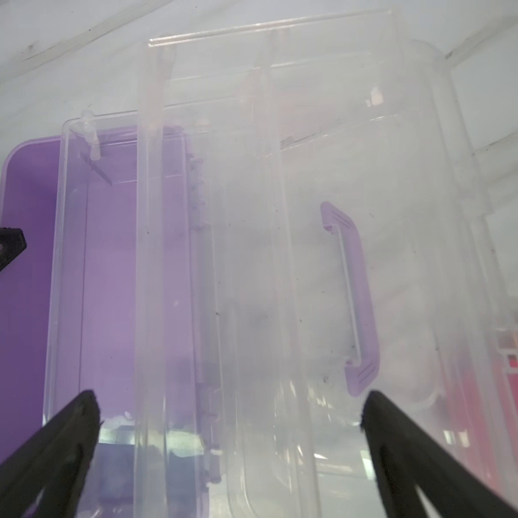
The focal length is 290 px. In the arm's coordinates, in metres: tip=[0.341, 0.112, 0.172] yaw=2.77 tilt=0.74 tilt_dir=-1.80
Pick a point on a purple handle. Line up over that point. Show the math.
Purple handle: pixel (339, 223)
Where the gripper would land: (249, 360)
Gap right in the picture ≈ 0.085 m
Gap up in the picture ≈ 0.110 m
Picture right, in the arm's axes = (cos(yaw), sin(yaw)) = (cos(2.77), sin(2.77)) = (-0.932, 0.363)
Picture up, in the arm's axes = (-sin(yaw), cos(yaw)) = (-0.363, -0.932)
Move = gap right * picture right + gap up * picture up = 0.085 * (-0.932, 0.363) + 0.110 * (-0.363, -0.932) = (-0.119, -0.072) m
Target = tip + move = (0.341, 0.112) + (-0.119, -0.072) = (0.222, 0.040) m
Length of the move = sqrt((-0.119)^2 + (-0.072)^2) = 0.139 m
Lined up already (within 0.02 m)? 0.139 >= 0.02, so no
